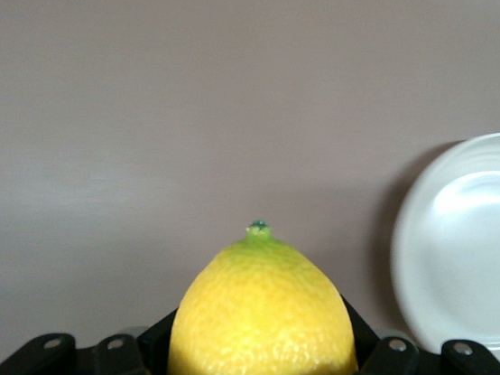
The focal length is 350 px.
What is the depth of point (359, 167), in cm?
28.8
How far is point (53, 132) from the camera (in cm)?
26.0
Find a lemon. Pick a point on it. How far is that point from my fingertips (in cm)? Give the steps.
Where the fingertips would meet: at (269, 314), depth ≈ 16.4 cm
Lemon: at (262, 326), depth ≈ 9.5 cm
Ahead = object depth − fingertip depth = 9.5 − 16.4 = -6.9 cm
Right of the fingertips ≈ 0.2 cm
Down from the fingertips ≈ -2.3 cm
Distance = √(ahead² + right² + down²) = √((-6.9)² + 0.2² + (-2.3)²) = 7.3 cm
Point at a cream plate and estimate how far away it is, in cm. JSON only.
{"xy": [484, 255], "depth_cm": 28.6}
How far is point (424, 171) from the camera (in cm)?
27.4
